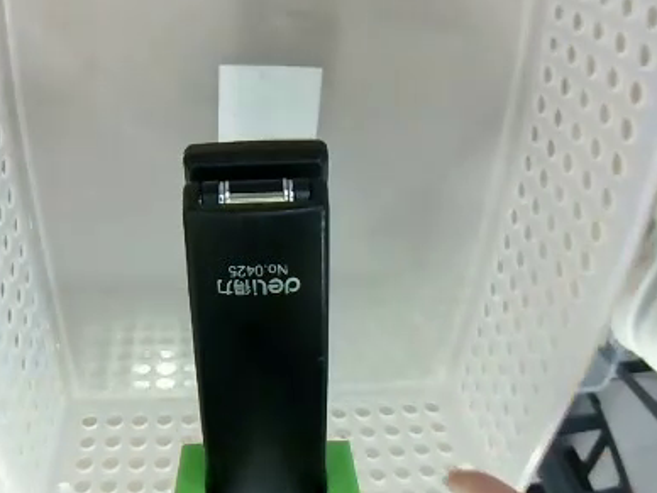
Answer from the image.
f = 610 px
closest to lens, the small white label at <270, 102> or the point at <312, 471>: the point at <312, 471>
depth of the point at <588, 99>: 19 cm
spatial distance the point at <290, 19> to the small white label at <270, 102>: 3 cm
more remote of the point at <290, 19> and the point at <637, 392>: the point at <637, 392>
